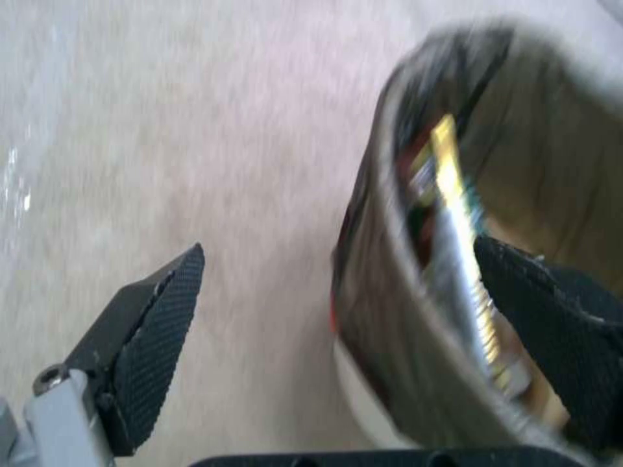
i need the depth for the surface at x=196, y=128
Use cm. 42 cm
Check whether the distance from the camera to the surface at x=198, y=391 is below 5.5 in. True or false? False
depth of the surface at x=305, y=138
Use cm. 45 cm
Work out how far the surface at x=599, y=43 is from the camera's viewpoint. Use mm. 601 mm
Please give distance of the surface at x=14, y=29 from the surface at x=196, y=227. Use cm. 35 cm
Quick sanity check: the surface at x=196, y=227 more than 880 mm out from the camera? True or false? False
